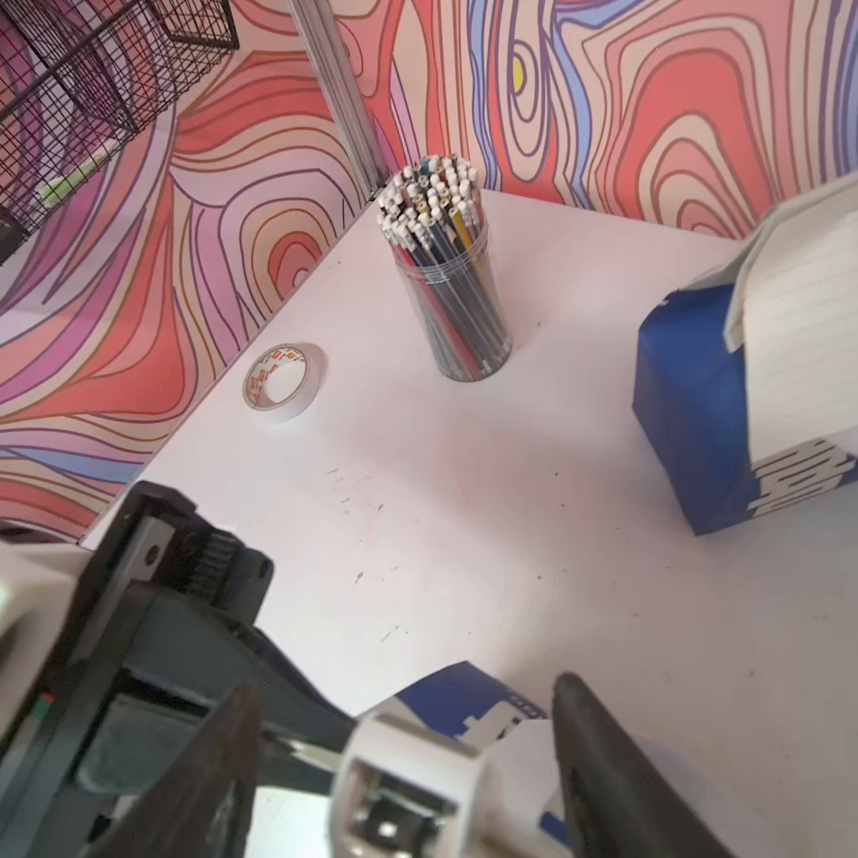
the move, not forward, that aims the claw at the pink-and-white stapler at x=407, y=778? Answer in a sentence. Go 0.001 m to the left and 0.019 m down.
I need the approach-axis distance from the fingertips to the pen cup at x=450, y=295. Answer in a sentence. The pen cup at x=450, y=295 is 0.353 m ahead.
sideways move needed to align with the pen cup at x=450, y=295? Tell me briefly. Probably 0.029 m to the right.
What's the distance to the pink-and-white stapler at x=407, y=778 from the camera position? Answer in a sentence. The camera is 0.101 m from the pink-and-white stapler at x=407, y=778.
